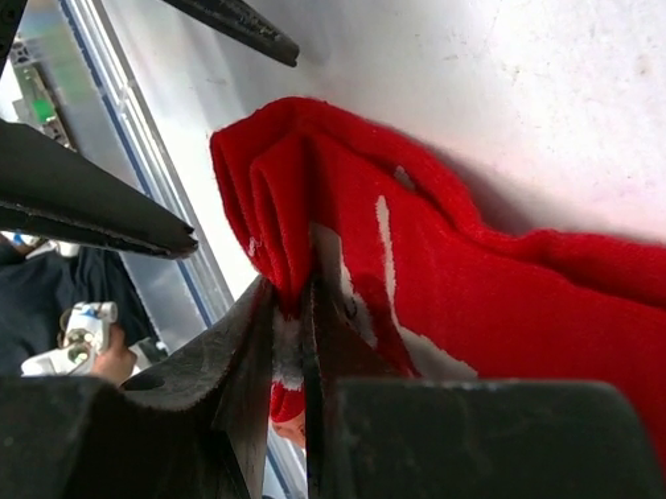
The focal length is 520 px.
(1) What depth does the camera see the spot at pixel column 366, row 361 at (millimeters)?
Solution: About 88 mm
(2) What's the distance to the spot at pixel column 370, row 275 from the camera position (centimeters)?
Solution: About 12.2 cm
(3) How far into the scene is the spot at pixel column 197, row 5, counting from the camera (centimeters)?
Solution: About 10.2 cm
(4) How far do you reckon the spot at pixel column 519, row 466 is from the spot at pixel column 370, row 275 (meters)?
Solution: About 0.091 m
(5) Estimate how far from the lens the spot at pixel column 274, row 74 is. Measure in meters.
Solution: About 0.139 m
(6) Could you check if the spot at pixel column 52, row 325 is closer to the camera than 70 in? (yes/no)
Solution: Yes
